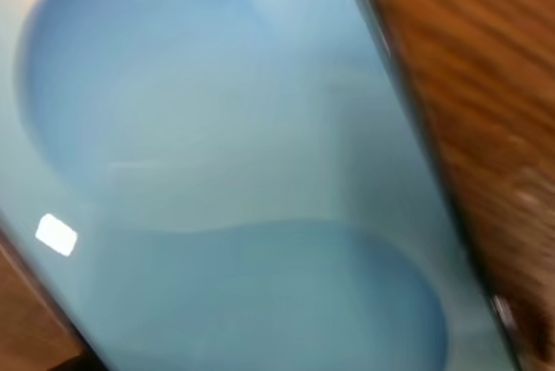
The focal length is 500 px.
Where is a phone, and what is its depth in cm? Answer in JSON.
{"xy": [159, 80], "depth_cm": 8.0}
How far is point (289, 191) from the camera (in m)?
0.087
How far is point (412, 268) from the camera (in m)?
0.093
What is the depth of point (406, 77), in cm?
8.3
